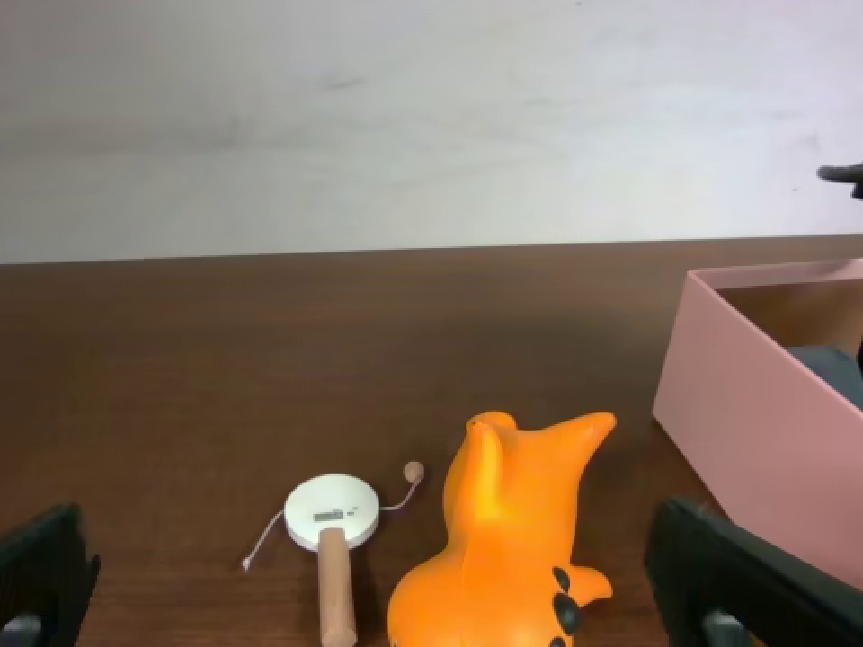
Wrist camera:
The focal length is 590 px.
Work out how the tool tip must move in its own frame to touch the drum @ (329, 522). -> 23 mm left; 150 mm down; 154 mm forward
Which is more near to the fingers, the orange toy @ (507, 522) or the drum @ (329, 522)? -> the orange toy
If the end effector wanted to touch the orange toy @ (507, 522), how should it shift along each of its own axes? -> 53 mm right; 100 mm down; 103 mm forward
